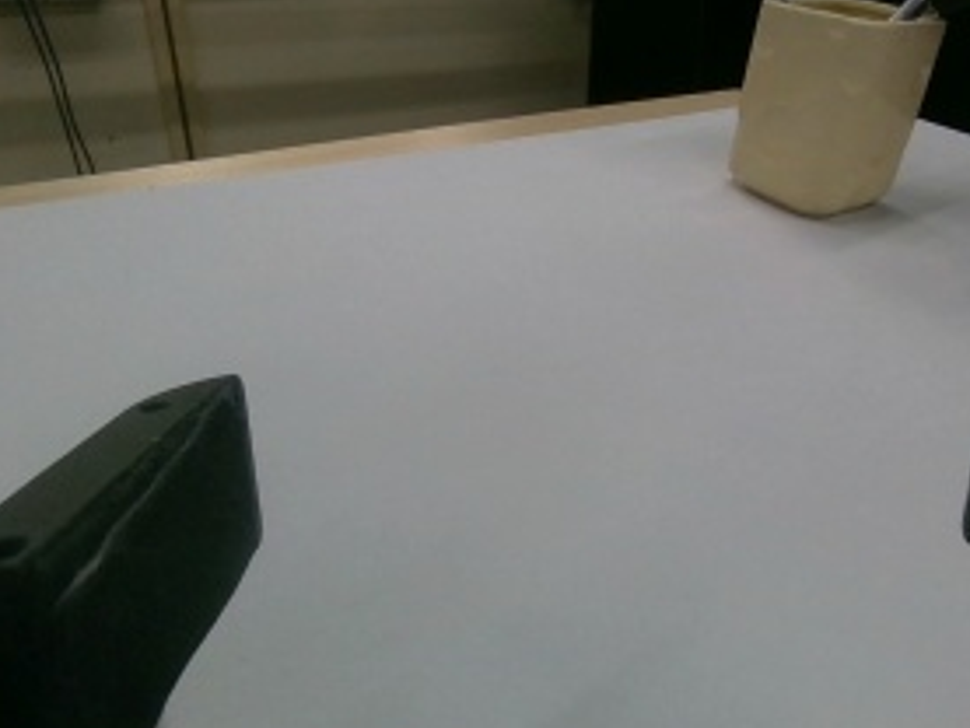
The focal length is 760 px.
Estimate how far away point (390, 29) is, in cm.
155.9
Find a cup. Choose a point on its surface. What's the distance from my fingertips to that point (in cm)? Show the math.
Where the fingertips would meet: pixel (601, 404), depth ≈ 11.4 cm
Cup: pixel (842, 61), depth ≈ 39.4 cm
Forward = object depth − fingertip depth = 39.4 − 11.4 = 28.0 cm
Right of the fingertips ≈ 14.9 cm
Down from the fingertips ≈ -16.0 cm
Distance = √(forward² + right² + down²) = √(28.0² + 14.9² + (-16.0)²) = 35.5 cm
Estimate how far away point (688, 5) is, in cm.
125.1
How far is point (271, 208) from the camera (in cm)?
39.9
